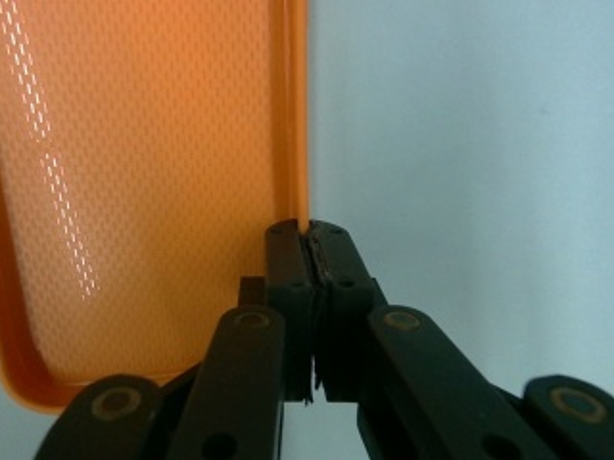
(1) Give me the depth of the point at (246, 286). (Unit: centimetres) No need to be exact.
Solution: It's 8 centimetres away.
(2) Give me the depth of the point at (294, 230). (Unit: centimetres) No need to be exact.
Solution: It's 9 centimetres away.
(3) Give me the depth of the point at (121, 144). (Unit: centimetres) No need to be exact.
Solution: It's 8 centimetres away.
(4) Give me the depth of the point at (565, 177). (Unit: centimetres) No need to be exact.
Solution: It's 13 centimetres away.
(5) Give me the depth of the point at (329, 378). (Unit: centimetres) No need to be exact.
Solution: It's 8 centimetres away.
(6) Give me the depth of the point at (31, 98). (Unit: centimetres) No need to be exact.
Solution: It's 7 centimetres away.
